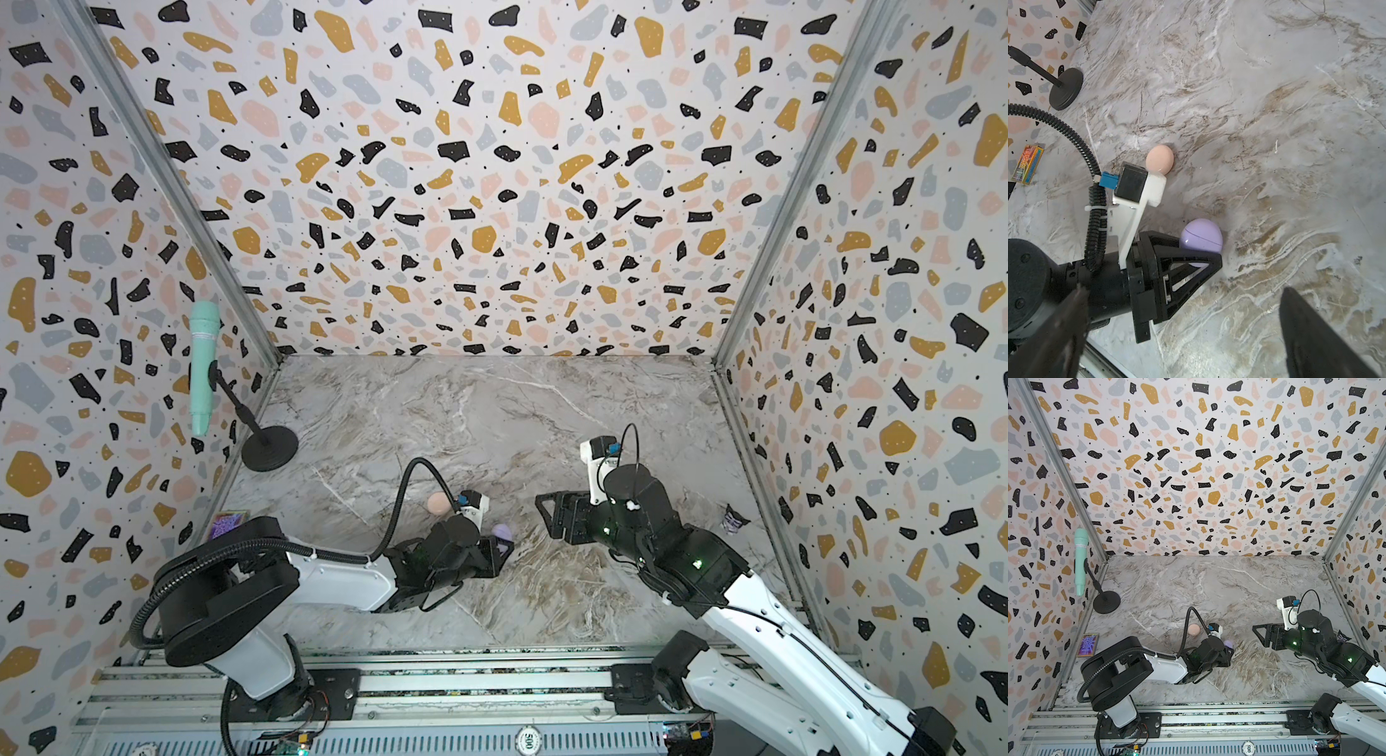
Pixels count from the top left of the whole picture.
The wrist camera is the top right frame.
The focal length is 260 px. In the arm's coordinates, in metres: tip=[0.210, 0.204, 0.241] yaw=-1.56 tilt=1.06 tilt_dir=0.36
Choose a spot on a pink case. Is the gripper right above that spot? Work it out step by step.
Pink case: pixel (1160, 159)
Where the gripper would land: (1294, 301)
Error right in the image ≈ -0.159 m
Error up in the image ≈ 0.187 m
Image right, in the arm's axes = (cos(yaw), sin(yaw)) = (cos(-1.56), sin(-1.56)) = (0.011, -1.000)
Image up, in the arm's axes = (-sin(yaw), cos(yaw)) = (1.000, 0.011)
Move = error right × image right + error up × image up = -0.159 × (0.011, -1.000) + 0.187 × (1.000, 0.011) = (0.185, 0.161) m
New position = tip + move = (0.210, 0.204) + (0.185, 0.161) = (0.395, 0.365) m
Length of the move = √(0.185² + 0.161²) = 0.245 m
Lined up (within 0.02 m)? 0.245 ≥ 0.02, so no
